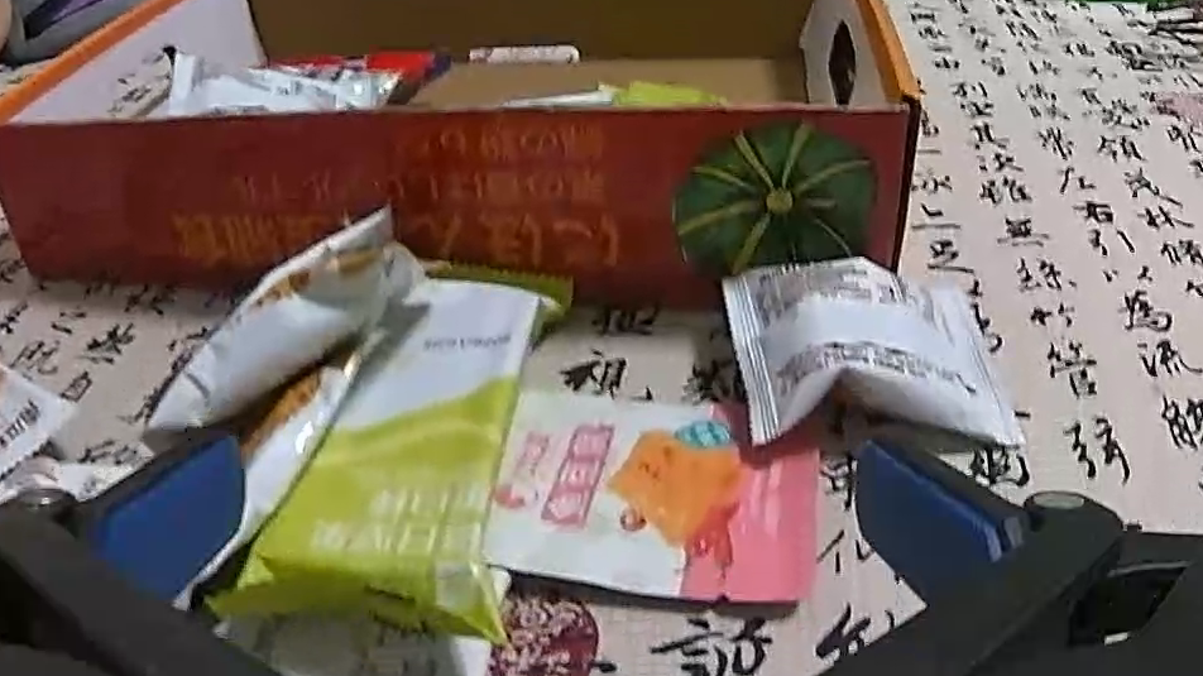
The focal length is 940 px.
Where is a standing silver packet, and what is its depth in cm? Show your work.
Pixel: (287, 319)
Endpoints: (249, 291), (300, 372)
Span in the image = √((300 - 249)² + (372 - 291)²) = 96 px
Real span ≈ 2.2 cm
Distance = focal length × real span / span in the image = 940 × 2.2 / 96 = 21.5 cm
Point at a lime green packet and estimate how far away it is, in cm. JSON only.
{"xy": [401, 483], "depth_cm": 17.9}
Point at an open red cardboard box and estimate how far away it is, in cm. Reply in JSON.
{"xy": [451, 192], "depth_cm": 27.9}
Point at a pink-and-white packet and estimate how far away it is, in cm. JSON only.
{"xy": [666, 495], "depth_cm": 21.7}
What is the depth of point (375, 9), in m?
0.49
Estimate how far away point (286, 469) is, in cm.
18.2
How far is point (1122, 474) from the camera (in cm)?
20.6
